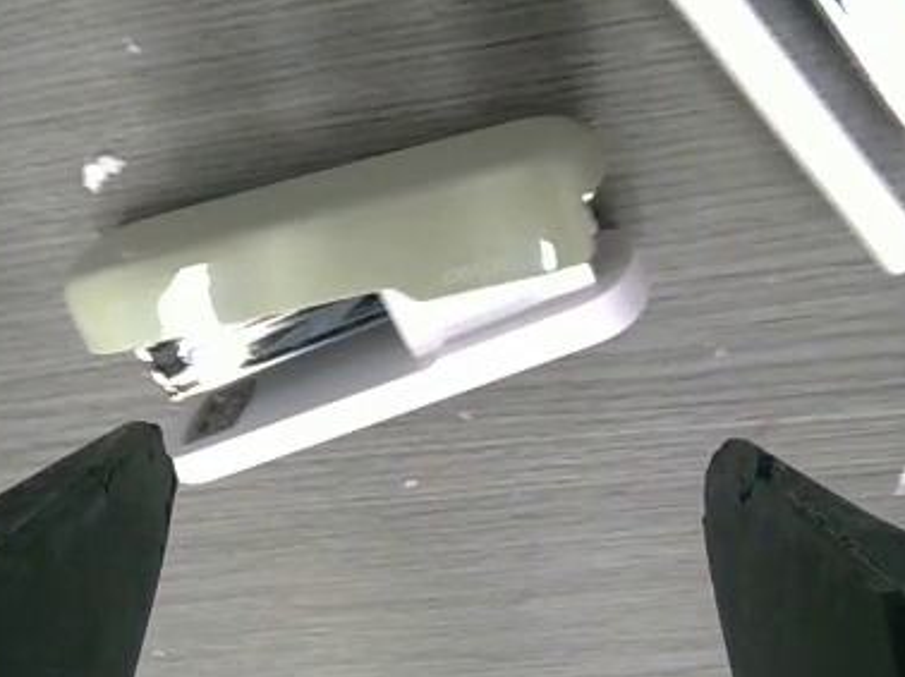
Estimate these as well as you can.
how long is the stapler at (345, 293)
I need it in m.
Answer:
Roughly 0.094 m.
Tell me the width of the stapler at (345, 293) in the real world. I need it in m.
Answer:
Roughly 0.048 m.
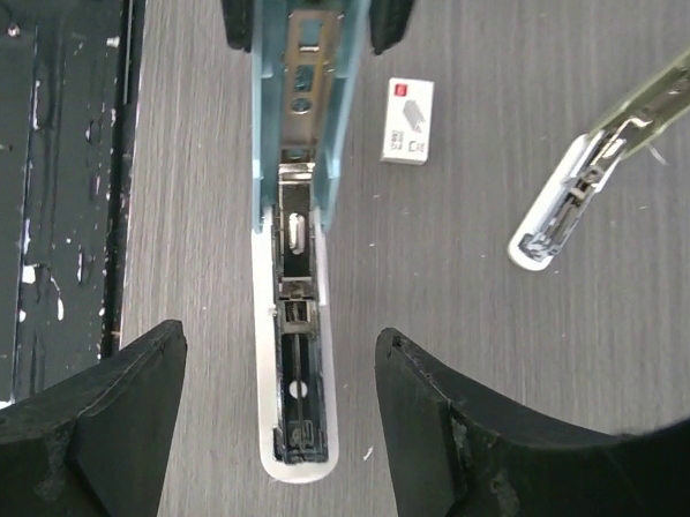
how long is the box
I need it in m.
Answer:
Roughly 0.059 m.
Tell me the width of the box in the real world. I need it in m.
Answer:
Roughly 0.030 m.
